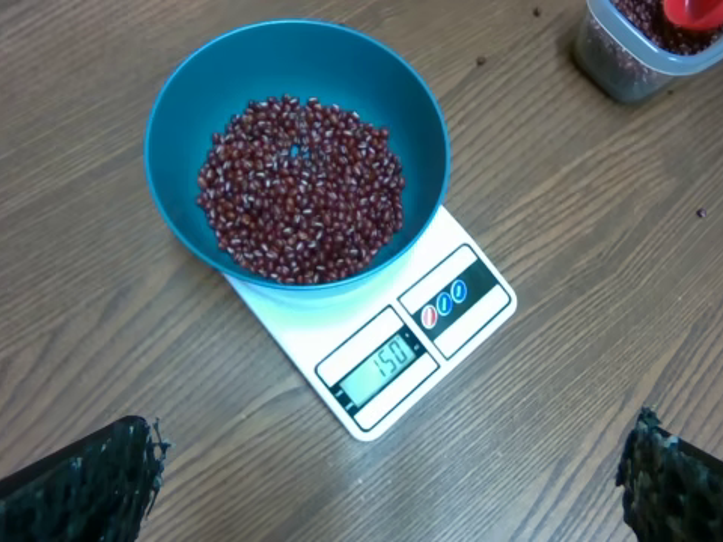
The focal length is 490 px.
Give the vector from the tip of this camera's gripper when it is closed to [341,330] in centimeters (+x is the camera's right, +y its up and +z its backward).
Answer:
(-1.9, -0.5, -23.1)

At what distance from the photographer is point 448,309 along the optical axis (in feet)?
1.115

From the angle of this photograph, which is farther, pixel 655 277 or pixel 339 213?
pixel 655 277

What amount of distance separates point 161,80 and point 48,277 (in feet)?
0.565

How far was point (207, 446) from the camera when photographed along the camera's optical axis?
1.055 feet

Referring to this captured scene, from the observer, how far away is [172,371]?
1.095 feet

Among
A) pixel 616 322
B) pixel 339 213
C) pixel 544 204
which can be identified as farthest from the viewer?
pixel 544 204

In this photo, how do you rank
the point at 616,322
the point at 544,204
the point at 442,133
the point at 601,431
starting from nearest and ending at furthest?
the point at 442,133 < the point at 601,431 < the point at 616,322 < the point at 544,204

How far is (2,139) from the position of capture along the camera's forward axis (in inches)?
14.69

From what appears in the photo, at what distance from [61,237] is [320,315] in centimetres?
19.2

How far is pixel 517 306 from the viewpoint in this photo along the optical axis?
0.362 meters

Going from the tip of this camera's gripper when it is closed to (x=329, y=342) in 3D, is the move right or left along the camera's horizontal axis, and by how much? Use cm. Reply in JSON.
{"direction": "left", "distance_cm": 2.6}

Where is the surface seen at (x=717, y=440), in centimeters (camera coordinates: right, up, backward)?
(26.7, -12.7, -34.4)

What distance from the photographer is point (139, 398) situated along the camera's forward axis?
1.074 feet

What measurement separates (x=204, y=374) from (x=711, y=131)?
0.475 metres

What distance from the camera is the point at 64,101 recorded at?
0.386 m

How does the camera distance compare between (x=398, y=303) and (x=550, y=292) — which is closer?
(x=398, y=303)

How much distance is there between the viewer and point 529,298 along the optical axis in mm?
365

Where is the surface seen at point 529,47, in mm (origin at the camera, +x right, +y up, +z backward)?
(152, 203, -432)

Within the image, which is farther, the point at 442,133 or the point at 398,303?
the point at 398,303

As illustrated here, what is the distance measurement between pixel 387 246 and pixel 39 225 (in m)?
0.246

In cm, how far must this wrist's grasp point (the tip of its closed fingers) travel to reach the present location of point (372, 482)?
25.0

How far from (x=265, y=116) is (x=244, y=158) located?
35 millimetres

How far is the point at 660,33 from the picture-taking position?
40.5cm

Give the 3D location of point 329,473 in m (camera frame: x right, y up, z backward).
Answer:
(-0.021, -0.133, -0.321)

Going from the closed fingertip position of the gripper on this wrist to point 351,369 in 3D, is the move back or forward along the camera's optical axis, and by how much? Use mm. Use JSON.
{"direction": "forward", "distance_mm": 227}

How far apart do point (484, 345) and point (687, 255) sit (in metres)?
0.196
